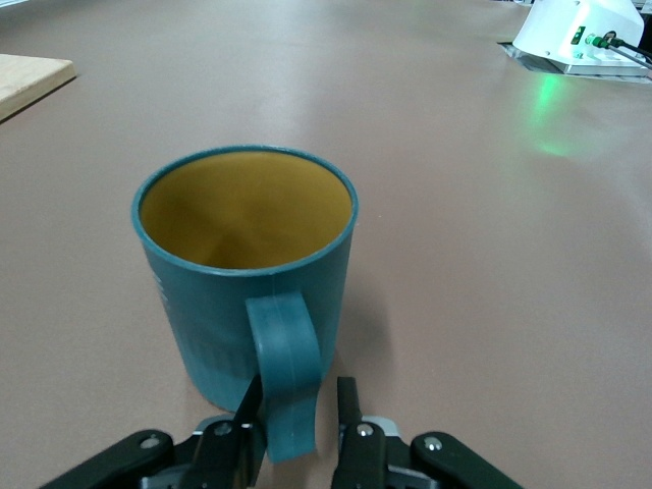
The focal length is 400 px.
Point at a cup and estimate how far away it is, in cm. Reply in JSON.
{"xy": [242, 226], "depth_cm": 18.7}
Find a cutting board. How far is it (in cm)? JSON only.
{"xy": [28, 78], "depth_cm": 41.5}
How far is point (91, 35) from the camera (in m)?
0.62
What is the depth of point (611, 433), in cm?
18.2
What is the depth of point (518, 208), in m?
0.32
